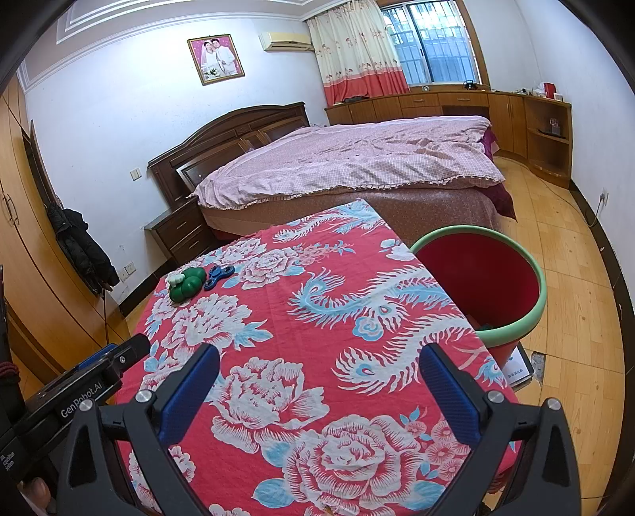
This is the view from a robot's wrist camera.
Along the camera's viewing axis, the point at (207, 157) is one hundred ninety centimetres out.
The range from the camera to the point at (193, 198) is one hundred sixty-nine centimetres.
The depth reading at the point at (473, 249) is thirty-eight centimetres.
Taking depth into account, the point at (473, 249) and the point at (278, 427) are forty-two centimetres apart.
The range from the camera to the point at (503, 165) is one hundred seventy-seven centimetres.
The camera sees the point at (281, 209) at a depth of one hundred seventeen centimetres.
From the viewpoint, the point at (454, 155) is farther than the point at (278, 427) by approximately forty-seven centimetres.
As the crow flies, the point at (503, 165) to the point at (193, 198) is two hundred ninety-four centimetres.
